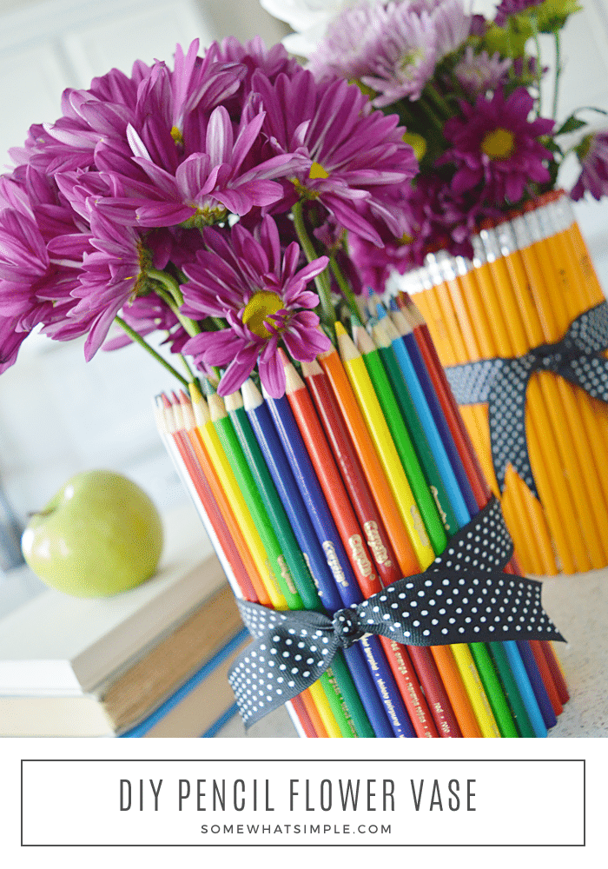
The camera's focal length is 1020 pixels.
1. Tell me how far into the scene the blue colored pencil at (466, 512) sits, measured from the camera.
14.0 in
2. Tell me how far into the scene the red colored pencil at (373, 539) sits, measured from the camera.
13.4 in
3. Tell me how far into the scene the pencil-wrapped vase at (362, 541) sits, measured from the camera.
13.5 in
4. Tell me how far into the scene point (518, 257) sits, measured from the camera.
17.8 in
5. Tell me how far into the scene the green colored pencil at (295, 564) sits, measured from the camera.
13.6 in
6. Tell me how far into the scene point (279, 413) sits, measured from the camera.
13.1 in
